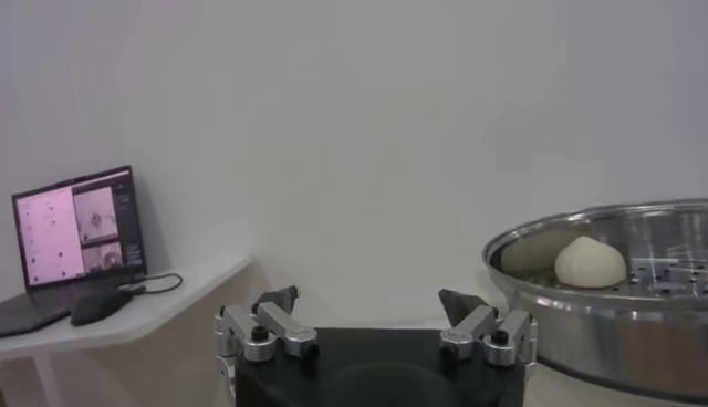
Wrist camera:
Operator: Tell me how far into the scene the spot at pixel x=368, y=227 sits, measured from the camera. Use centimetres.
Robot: 76.5 cm
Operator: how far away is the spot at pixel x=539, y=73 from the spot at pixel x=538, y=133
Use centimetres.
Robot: 10.7 cm
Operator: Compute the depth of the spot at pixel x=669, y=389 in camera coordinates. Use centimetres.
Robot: 24.3 cm
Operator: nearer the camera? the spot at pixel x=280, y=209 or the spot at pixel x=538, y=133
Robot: the spot at pixel x=538, y=133
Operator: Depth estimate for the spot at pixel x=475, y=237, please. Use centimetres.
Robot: 71.9 cm
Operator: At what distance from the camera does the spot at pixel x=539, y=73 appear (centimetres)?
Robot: 65.6 cm
